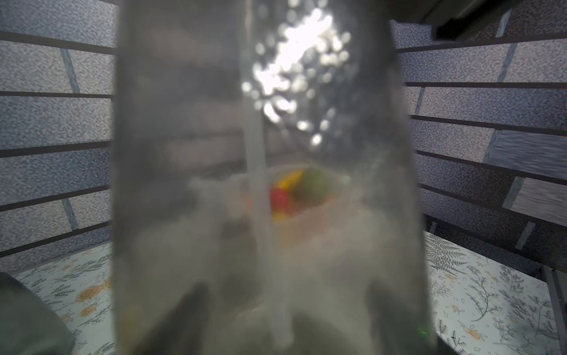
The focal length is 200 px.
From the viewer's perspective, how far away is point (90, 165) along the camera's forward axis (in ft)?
1.422

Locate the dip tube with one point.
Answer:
[256, 147]

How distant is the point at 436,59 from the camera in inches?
20.73

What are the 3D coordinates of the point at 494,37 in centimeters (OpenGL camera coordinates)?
(46.9, 29.5, -44.9)

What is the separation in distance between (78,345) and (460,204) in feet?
2.724

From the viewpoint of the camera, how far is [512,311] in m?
0.354

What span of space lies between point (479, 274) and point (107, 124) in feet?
2.834

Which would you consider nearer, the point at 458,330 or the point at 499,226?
the point at 458,330

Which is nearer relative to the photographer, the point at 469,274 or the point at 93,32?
the point at 93,32

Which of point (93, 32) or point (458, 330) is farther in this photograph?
point (93, 32)

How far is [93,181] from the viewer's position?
1.457ft

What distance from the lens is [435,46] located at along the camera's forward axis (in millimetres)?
523

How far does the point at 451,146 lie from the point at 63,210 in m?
0.943

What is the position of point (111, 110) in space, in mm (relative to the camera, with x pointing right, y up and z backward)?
(-383, 134, -435)

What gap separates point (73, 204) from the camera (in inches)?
16.98

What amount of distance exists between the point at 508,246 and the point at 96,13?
104.2cm

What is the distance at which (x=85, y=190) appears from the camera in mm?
438

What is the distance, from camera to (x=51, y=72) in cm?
36.5
